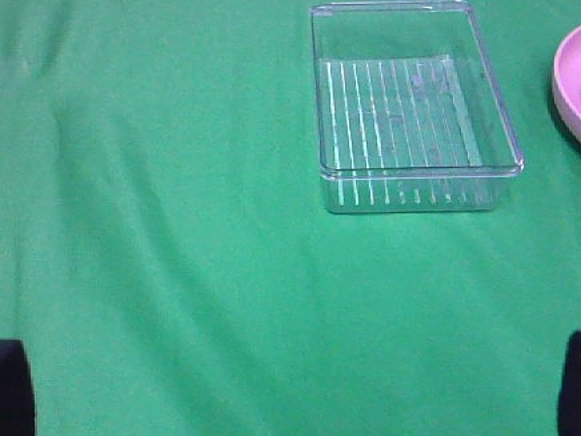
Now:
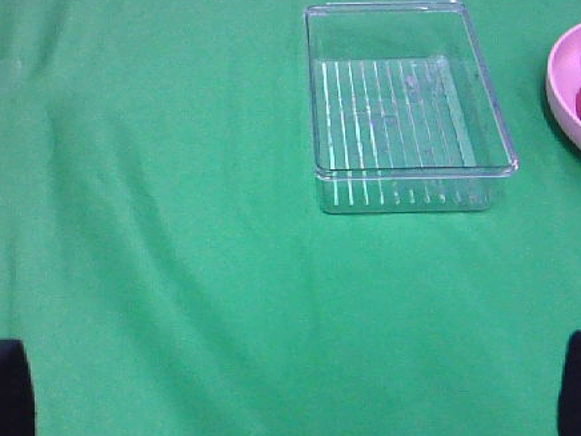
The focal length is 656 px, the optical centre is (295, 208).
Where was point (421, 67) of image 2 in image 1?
[426, 66]
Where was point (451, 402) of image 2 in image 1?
[457, 401]
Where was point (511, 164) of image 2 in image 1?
[516, 164]
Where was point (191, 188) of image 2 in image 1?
[196, 188]
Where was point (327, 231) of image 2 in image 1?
[332, 230]
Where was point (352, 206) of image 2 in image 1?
[357, 205]
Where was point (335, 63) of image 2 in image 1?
[340, 62]
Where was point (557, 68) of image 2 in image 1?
[563, 67]
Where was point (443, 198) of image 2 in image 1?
[448, 197]
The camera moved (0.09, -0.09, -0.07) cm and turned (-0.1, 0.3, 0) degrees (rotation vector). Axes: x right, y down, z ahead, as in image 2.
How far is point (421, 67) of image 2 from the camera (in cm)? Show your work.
Match in image 1: (426, 66)
Lens distortion: small
Corrected for the turn = (426, 66) rotated by (0.1, -0.3, 0) degrees = (422, 65)
Disparity in y = 65 − 67 = -2 px, too small to triangulate
Estimated depth ≈ 56.8 cm
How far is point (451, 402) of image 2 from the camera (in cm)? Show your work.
Match in image 1: (457, 401)
Lens distortion: small
Corrected for the turn = (457, 401) rotated by (0.1, -0.3, 0) degrees = (453, 400)
Disparity in x = 453 − 451 = 2 px, too small to triangulate
Estimated depth ≈ 37.6 cm
